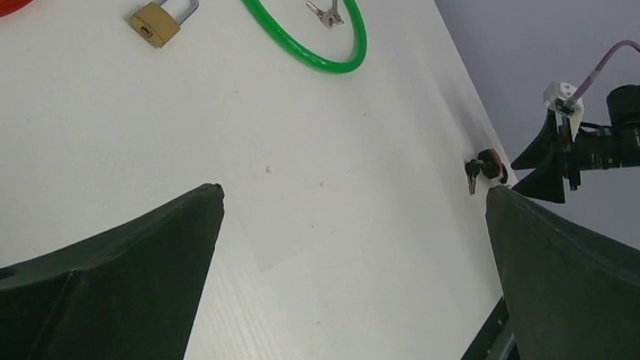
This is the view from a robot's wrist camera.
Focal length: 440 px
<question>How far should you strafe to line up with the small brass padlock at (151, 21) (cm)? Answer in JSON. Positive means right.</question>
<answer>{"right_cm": -16}</answer>
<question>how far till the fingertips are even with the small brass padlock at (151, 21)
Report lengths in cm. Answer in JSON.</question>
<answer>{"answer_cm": 20}</answer>
